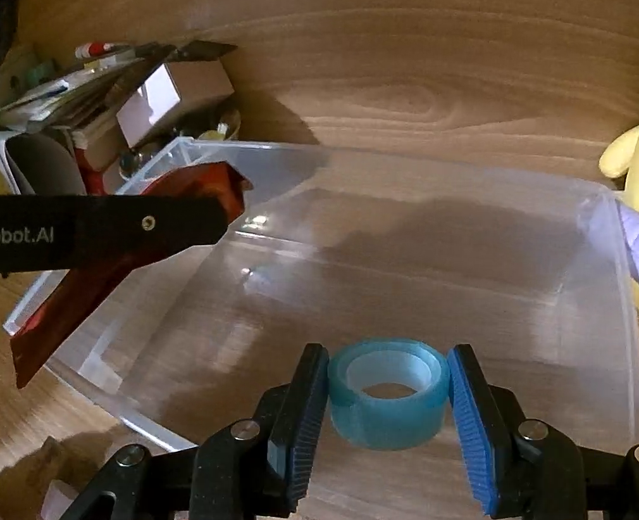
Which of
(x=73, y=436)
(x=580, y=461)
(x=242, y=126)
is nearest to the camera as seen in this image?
(x=580, y=461)

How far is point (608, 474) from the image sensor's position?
5.5 centimetres

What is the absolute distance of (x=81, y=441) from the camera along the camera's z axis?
185mm

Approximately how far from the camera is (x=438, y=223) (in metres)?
0.203

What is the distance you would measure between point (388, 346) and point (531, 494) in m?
0.067

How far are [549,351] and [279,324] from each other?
14.8 centimetres

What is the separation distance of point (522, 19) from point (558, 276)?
0.165 m

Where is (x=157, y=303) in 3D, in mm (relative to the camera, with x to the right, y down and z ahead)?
(-110, 29, 247)

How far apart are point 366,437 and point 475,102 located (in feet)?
0.770

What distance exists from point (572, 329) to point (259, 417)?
0.521 feet

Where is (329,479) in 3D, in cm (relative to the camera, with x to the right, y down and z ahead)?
(0.1, 9.6, 15.4)

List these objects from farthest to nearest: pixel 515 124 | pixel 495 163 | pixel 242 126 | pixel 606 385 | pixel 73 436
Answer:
pixel 242 126
pixel 495 163
pixel 515 124
pixel 73 436
pixel 606 385

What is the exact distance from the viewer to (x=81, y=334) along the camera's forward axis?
0.195m

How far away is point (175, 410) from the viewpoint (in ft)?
0.631

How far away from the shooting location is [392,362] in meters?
0.117

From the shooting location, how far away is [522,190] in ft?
0.543

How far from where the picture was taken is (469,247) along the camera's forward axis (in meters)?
0.206

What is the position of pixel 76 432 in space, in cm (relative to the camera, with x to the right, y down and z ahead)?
(-15.4, 10.2, 18.9)

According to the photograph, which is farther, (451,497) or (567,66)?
(567,66)

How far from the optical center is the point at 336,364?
11.7 cm

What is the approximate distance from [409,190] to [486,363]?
9.7cm

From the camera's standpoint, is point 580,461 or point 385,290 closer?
point 580,461
